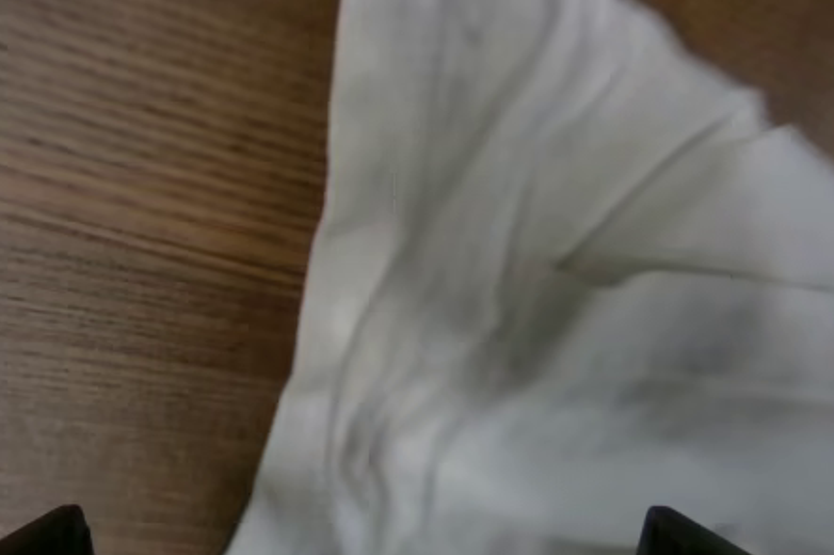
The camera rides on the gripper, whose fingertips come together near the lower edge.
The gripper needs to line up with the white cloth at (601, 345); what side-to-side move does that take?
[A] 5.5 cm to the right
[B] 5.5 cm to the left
A

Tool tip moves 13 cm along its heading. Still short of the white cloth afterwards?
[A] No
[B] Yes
A

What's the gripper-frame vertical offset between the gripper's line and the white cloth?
0.4 cm up

